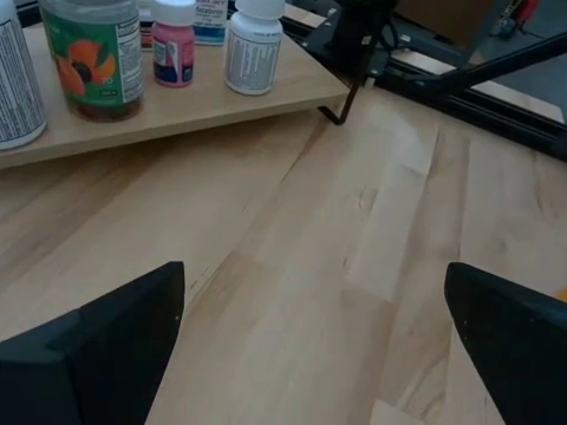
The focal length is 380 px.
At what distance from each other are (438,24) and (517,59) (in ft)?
6.089

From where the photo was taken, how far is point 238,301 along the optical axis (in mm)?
284

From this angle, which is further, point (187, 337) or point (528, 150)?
point (528, 150)

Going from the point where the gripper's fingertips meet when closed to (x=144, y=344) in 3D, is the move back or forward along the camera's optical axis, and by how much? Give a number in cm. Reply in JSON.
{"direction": "back", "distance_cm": 2.8}

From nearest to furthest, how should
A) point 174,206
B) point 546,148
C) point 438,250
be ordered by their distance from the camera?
point 174,206 → point 438,250 → point 546,148

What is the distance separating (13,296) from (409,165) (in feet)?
1.300

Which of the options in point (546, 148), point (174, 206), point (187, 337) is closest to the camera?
point (187, 337)

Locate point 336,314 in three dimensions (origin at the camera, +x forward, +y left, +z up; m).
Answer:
(0.294, -0.040, -0.079)

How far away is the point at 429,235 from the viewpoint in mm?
375

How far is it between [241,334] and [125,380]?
201mm

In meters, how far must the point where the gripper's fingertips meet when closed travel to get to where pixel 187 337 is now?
0.179

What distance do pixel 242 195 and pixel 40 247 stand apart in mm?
166

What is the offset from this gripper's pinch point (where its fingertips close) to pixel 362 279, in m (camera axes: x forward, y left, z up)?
(0.212, -0.055, -0.036)

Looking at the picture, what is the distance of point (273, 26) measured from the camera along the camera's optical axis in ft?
1.156

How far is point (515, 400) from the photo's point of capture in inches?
3.14

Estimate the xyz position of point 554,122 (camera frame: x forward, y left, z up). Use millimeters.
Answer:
(562, -405, 135)

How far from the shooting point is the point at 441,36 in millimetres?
2086

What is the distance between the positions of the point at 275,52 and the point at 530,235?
33.2cm

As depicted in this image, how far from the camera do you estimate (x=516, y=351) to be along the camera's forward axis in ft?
0.260

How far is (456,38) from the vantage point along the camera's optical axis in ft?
6.648

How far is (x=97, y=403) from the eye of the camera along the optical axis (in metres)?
0.065

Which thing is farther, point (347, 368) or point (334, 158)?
point (334, 158)

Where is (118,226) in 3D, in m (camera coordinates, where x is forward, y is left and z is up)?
(0.307, 0.132, -0.011)

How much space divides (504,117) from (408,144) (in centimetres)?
18.3

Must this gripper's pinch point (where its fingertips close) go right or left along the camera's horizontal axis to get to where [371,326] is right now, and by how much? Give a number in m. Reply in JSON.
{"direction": "right", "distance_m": 0.057}

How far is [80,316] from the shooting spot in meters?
0.071

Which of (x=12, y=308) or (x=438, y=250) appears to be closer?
(x=12, y=308)
